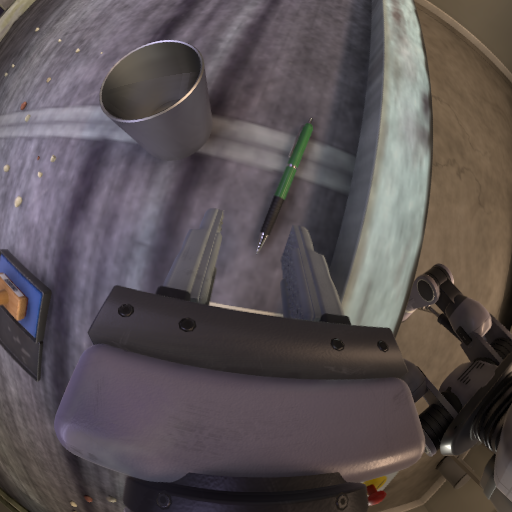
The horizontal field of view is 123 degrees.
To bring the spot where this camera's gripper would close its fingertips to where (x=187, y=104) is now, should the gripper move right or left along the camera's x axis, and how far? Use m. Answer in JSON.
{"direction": "left", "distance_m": 0.043}

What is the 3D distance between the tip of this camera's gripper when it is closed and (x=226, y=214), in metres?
0.062

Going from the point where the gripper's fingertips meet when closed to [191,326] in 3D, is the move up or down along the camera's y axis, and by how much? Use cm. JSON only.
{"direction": "down", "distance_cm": 3.1}

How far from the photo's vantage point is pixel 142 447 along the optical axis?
0.031 m

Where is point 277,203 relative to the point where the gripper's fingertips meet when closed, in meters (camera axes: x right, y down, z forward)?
(0.019, -0.031, 0.045)

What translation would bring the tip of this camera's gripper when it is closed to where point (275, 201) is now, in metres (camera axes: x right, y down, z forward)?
(0.018, -0.033, 0.045)

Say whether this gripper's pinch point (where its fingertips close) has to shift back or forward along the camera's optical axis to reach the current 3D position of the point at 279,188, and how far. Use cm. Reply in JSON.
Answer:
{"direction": "forward", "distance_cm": 4.5}

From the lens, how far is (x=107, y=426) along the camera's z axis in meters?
0.032

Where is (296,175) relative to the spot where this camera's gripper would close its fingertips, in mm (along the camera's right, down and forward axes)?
(38, -60, 54)

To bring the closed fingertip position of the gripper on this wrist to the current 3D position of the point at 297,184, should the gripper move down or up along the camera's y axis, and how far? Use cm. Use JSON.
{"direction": "up", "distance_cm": 5.2}

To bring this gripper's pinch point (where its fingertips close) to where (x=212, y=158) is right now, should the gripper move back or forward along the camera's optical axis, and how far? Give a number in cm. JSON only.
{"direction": "forward", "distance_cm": 5.0}

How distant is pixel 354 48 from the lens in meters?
0.206

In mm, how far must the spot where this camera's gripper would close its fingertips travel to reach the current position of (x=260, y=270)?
61

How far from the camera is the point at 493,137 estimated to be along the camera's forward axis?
1105 mm

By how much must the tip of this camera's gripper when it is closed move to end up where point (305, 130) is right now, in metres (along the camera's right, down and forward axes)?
(0.047, -0.103, 0.044)

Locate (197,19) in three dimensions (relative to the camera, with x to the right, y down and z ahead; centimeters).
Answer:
(-7.6, -30.6, 19.4)

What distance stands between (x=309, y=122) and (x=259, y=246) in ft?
0.421

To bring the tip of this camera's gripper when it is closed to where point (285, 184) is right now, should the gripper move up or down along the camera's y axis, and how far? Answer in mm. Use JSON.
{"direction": "up", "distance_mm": 48}
